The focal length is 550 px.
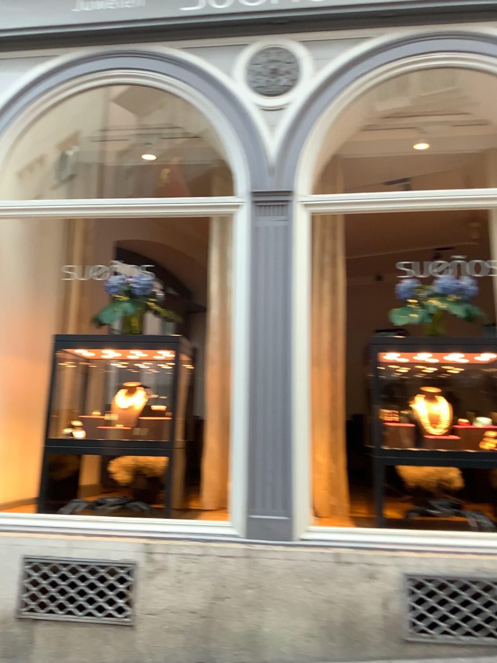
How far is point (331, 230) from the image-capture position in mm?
3451

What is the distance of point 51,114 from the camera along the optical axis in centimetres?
385

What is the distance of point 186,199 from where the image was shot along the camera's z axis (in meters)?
3.61

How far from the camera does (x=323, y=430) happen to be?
3.23m

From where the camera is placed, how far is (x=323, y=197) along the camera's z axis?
3439 mm

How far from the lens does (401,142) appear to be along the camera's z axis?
430 cm

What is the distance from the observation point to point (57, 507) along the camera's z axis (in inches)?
151

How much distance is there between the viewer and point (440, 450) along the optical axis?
3.48 m

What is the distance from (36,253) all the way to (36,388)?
1.10 metres

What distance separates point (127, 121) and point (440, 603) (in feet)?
12.3

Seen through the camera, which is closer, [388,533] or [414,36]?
[388,533]

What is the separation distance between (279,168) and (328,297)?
3.00 feet

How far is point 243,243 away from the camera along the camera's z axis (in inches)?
135

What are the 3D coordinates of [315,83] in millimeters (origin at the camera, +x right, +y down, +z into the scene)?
(449, -1585, 3600)

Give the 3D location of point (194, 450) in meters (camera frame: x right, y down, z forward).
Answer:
(-0.41, 0.97, 4.23)

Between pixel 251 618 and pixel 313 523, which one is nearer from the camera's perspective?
pixel 251 618

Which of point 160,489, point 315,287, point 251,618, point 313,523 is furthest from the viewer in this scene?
point 160,489

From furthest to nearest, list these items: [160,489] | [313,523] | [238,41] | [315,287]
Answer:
[160,489]
[238,41]
[315,287]
[313,523]

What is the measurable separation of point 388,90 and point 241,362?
6.63 ft

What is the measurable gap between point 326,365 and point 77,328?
212 cm

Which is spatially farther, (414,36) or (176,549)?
(414,36)

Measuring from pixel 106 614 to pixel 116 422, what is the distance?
4.07ft

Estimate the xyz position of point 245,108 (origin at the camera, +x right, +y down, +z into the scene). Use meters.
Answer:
(-0.01, -1.43, 3.63)
